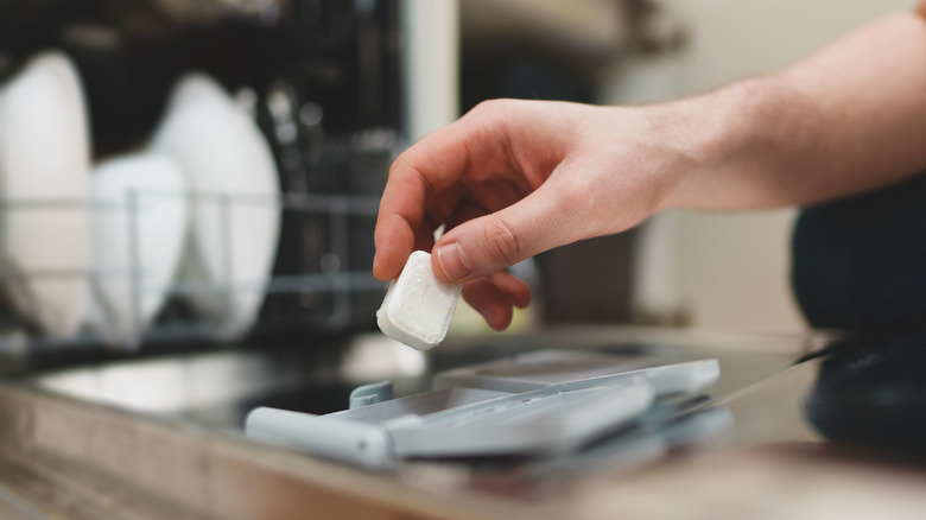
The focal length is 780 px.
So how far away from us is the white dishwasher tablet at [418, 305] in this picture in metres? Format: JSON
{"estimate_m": 0.332}
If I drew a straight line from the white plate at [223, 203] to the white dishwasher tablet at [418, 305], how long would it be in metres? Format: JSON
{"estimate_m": 0.309}
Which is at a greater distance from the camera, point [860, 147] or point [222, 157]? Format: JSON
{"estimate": "point [222, 157]"}
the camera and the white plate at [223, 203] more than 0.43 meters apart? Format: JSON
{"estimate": true}
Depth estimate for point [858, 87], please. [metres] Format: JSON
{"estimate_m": 0.518}
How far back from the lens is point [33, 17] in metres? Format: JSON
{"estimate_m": 0.569}
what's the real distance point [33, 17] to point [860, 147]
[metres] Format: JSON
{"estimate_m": 0.589}
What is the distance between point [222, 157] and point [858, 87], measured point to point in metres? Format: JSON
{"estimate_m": 0.465}
